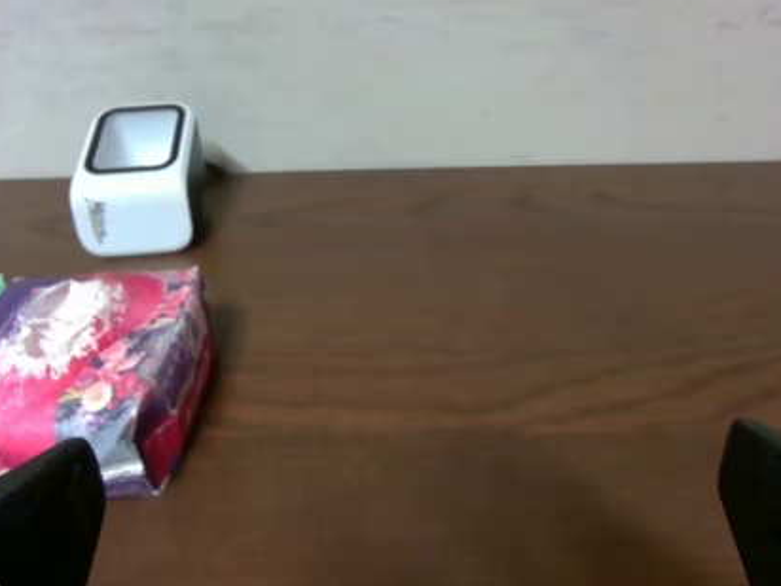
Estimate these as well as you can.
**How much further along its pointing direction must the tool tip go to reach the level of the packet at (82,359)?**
171 mm

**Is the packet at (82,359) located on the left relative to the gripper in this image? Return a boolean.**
true

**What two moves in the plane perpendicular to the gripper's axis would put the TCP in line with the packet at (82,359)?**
left: 150 mm, then down: 90 mm

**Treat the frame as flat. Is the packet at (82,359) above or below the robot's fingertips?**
above

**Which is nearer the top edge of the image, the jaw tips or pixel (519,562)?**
the jaw tips

